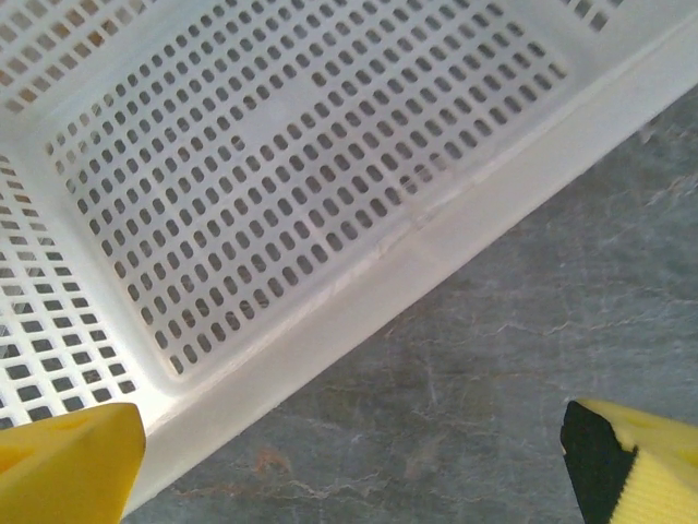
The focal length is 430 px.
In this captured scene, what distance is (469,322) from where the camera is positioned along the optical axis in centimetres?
20.8

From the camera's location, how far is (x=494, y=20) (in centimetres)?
22.4

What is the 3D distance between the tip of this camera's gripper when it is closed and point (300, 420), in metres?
0.130

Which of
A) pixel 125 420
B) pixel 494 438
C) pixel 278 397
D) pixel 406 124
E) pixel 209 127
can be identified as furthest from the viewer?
pixel 209 127

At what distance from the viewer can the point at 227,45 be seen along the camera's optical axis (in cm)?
25.6

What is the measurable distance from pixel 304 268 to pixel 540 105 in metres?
0.144

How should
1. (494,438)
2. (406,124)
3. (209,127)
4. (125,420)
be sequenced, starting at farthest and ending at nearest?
(209,127) > (406,124) > (494,438) > (125,420)

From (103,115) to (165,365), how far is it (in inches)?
6.26

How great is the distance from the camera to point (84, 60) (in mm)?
252

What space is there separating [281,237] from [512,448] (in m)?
0.153

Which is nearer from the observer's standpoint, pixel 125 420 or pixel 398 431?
pixel 125 420

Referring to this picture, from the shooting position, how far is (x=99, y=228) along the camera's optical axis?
0.834ft

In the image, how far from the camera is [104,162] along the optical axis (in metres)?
0.257

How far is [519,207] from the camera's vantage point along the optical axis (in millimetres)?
110

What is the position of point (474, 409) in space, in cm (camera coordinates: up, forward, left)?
(-6.9, 20.1, -6.2)

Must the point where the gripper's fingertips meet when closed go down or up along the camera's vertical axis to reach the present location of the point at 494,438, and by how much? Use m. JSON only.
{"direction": "down", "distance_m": 0.047}

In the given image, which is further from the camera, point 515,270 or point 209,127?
point 209,127

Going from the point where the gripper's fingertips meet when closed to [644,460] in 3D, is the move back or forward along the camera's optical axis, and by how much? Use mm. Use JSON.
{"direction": "back", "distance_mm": 26}

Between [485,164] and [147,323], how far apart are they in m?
0.199

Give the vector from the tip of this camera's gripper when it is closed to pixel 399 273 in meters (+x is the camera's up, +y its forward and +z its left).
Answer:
(0.032, 0.020, -0.014)

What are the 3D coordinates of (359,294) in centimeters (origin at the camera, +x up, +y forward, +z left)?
(-0.8, 11.4, -0.4)

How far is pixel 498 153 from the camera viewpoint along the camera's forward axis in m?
0.212

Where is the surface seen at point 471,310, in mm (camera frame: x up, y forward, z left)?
(-23, 208, -62)

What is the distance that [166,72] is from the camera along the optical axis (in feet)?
0.850

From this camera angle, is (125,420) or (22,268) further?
(22,268)

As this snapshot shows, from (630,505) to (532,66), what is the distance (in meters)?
0.208

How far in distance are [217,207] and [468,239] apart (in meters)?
0.165
